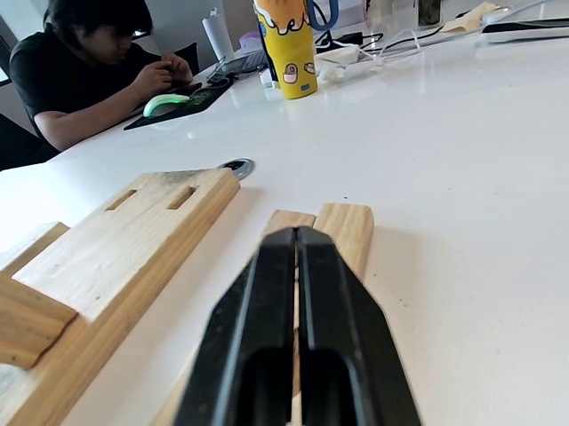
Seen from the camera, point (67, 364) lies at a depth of 0.145 meters.
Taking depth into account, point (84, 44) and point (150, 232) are 0.865 meters apart.
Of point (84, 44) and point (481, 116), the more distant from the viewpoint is point (84, 44).
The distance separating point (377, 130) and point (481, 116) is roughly 0.100 meters.
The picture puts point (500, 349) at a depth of 0.116 meters.
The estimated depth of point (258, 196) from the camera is 0.266 meters.
